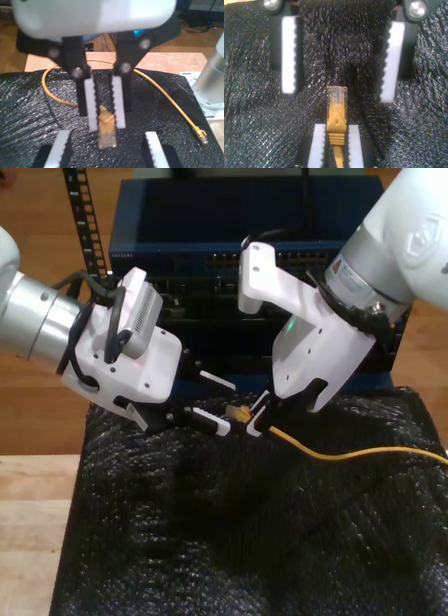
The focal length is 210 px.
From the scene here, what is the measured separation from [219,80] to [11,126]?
0.513 m

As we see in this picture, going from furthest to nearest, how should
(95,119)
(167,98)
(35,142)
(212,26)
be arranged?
1. (212,26)
2. (167,98)
3. (35,142)
4. (95,119)

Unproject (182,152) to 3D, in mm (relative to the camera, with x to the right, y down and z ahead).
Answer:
(145, 138, 446)

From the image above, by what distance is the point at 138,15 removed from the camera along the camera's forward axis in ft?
0.308

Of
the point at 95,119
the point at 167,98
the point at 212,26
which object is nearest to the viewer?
the point at 95,119

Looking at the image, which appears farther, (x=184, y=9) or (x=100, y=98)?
(x=184, y=9)

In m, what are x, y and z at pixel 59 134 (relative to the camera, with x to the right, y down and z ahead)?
(-0.031, 0.029, 0.124)

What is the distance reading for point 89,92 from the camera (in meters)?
0.143

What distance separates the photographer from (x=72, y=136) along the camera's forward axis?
0.426m

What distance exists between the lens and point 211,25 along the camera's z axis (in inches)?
105.28

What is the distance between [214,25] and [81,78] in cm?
294.8

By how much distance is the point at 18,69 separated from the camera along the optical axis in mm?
1655

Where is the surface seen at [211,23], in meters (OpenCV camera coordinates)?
(1.245, -0.771, 2.695)

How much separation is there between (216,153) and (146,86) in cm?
21.7

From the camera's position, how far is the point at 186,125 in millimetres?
490

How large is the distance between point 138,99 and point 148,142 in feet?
1.320

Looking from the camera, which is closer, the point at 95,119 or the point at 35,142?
the point at 95,119

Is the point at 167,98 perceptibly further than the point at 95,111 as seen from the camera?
Yes

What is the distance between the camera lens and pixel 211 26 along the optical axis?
2.650 meters

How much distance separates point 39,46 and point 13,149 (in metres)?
0.323

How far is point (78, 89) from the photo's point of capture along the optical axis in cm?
14.4

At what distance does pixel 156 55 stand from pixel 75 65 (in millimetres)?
666

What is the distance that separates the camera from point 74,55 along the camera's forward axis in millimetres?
135
